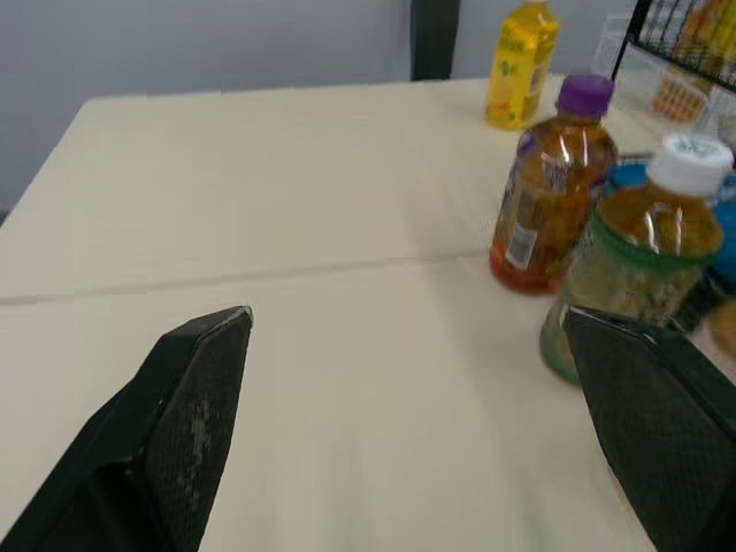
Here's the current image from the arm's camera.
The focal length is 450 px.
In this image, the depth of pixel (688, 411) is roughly 64 millimeters.
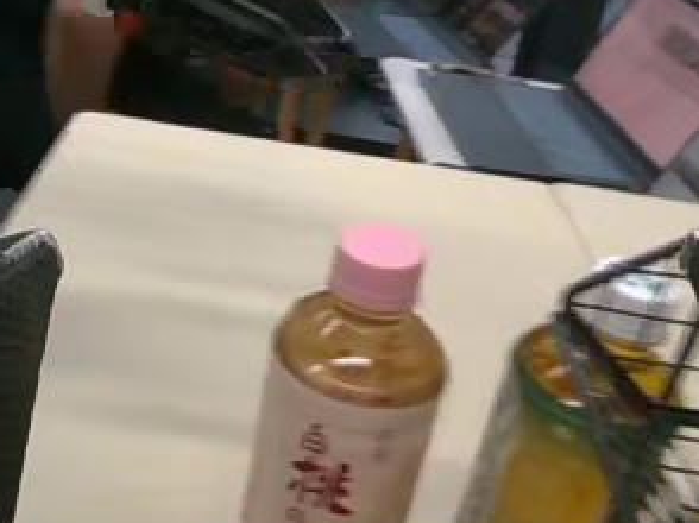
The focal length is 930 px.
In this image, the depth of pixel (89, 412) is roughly 430 millimeters.
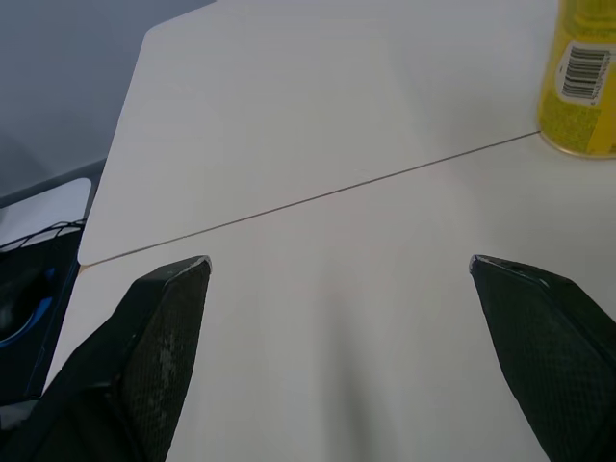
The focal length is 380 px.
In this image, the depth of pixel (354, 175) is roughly 254 millimeters.
